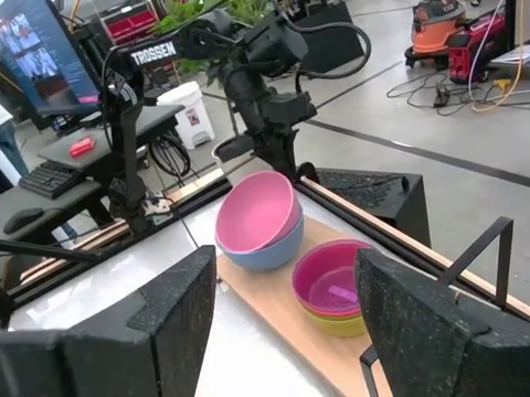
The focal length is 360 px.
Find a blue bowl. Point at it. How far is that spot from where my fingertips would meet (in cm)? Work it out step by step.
Where the fingertips would meet: at (288, 260), depth ≈ 10.9 cm
Blue bowl: at (265, 259), depth ≈ 54.4 cm
Forward = object depth − fingertip depth = 54.4 − 10.9 = 43.5 cm
Right of the fingertips ≈ 0.7 cm
Down from the fingertips ≈ 7.2 cm
Total distance = √(forward² + right² + down²) = √(43.5² + 0.7² + 7.2²) = 44.1 cm
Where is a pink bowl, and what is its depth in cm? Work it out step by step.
Location: (261, 210)
Edges: (216, 232), (294, 193)
Apparent size = √((294 − 216)² + (232 − 193)²) = 87 px
Actual size ≈ 14.4 cm
Distance from the camera = focal length × actual size ÷ apparent size = 360 × 14.4 ÷ 87 = 59.6 cm
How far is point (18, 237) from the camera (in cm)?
104.8
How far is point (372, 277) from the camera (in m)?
0.092
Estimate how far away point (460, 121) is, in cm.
256.9
